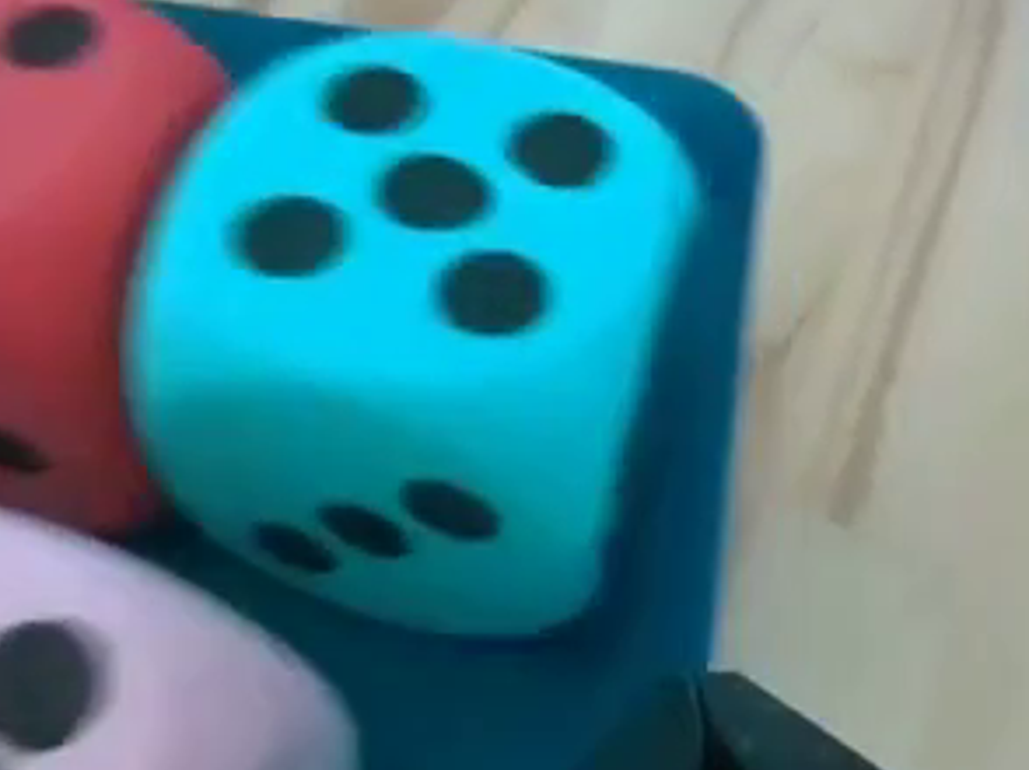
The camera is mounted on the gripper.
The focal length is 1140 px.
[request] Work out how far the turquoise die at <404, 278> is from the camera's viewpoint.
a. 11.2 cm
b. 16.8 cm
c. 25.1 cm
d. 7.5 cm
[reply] b.
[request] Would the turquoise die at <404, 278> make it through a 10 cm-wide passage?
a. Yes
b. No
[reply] a.
